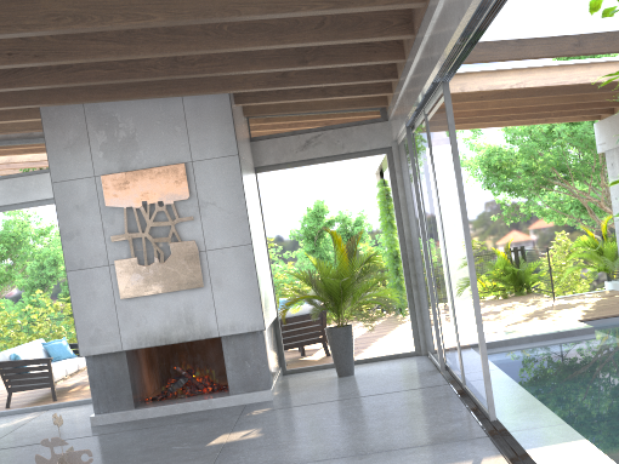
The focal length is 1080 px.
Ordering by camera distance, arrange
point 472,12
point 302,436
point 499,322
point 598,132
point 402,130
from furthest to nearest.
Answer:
1. point 598,132
2. point 499,322
3. point 402,130
4. point 302,436
5. point 472,12

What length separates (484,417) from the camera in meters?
8.73

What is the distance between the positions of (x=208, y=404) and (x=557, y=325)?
539cm

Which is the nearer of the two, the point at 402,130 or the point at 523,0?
the point at 523,0

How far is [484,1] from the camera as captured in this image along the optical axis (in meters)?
5.61

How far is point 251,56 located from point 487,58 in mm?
3595

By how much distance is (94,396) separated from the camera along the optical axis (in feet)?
38.6

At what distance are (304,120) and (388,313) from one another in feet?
8.79

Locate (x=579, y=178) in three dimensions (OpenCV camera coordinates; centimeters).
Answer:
(645, -127, 2582)

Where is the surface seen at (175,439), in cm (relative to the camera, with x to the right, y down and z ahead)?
(-126, 194, 999)

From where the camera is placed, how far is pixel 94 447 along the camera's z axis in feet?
33.4

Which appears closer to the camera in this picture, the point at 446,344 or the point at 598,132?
the point at 446,344

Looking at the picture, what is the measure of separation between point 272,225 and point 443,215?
4.12 metres

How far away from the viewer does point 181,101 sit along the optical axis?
1164cm

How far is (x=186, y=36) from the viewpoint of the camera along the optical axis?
341 inches

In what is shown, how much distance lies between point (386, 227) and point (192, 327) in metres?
3.27

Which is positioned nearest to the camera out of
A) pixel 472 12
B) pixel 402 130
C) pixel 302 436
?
pixel 472 12

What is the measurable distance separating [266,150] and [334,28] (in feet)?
16.9

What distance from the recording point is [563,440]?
24.5ft

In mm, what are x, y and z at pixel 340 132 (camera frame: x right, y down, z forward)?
(391, -1249, 13680)

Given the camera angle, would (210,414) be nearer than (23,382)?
Yes

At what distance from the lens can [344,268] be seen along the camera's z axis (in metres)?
12.5

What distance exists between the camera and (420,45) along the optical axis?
8.32m
